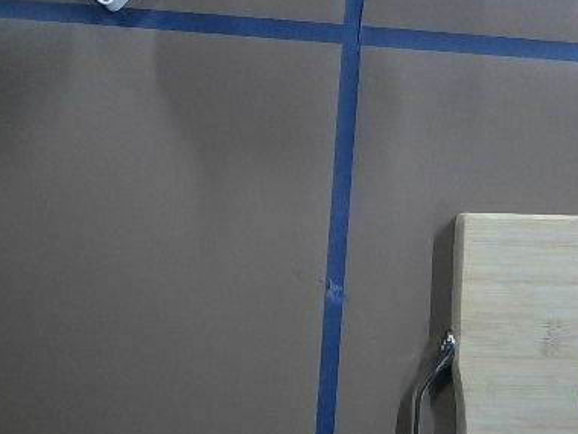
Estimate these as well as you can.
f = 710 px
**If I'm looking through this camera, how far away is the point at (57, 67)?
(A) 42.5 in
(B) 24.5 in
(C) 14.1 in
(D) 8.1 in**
(C)

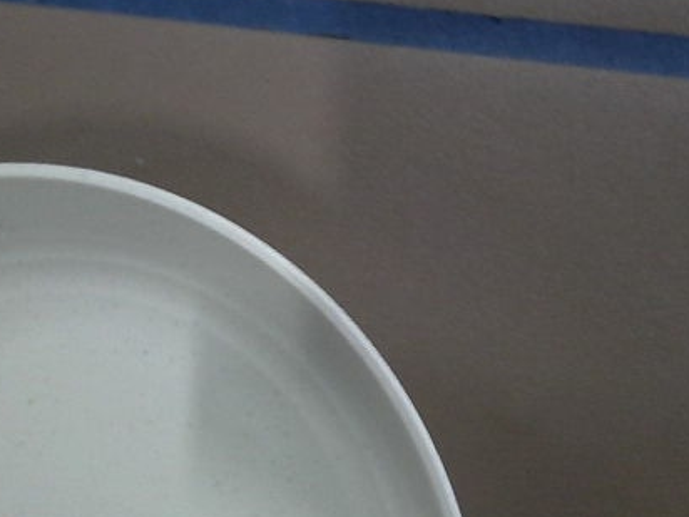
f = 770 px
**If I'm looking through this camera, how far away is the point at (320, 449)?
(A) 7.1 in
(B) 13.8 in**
(A)

